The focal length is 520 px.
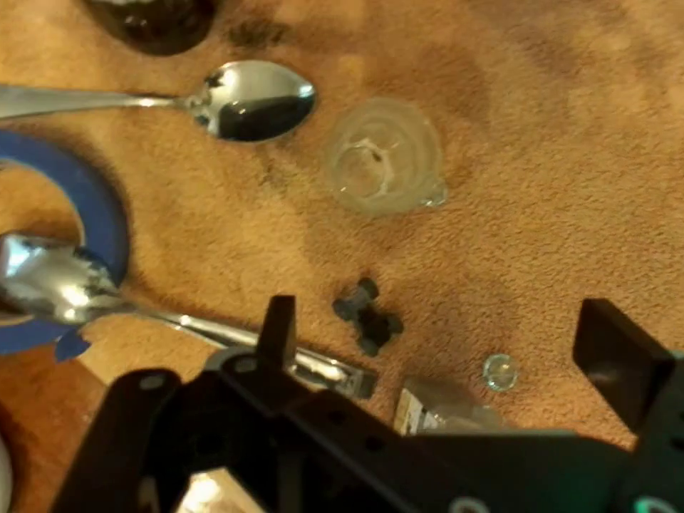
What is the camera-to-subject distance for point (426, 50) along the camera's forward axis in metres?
0.292

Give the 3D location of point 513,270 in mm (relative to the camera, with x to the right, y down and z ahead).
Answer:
(98, 8, 299)

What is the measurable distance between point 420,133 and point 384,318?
10.2 centimetres

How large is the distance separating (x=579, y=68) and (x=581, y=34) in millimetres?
19

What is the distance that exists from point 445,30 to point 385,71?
42 mm

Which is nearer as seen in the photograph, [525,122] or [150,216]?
[150,216]

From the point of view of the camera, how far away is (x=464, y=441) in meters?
0.095

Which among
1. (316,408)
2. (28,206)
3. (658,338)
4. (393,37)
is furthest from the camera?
(658,338)

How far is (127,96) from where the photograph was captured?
0.269m

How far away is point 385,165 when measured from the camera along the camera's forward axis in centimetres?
23.4

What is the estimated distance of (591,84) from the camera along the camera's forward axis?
1.000 ft

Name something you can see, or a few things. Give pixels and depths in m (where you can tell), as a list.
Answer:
- clear labelled bottle (434, 402)
- spoon (63, 289): 0.248 m
- small glass cup (385, 157)
- blue tape roll (105, 206): 0.252 m
- round glass bead (499, 372)

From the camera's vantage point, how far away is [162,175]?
275 millimetres

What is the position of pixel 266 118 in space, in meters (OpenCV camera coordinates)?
(-0.038, -0.070, 0.264)

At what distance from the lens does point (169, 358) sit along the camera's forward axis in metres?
0.278

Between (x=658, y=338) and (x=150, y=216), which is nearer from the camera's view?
(x=150, y=216)

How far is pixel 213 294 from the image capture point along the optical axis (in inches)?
11.01
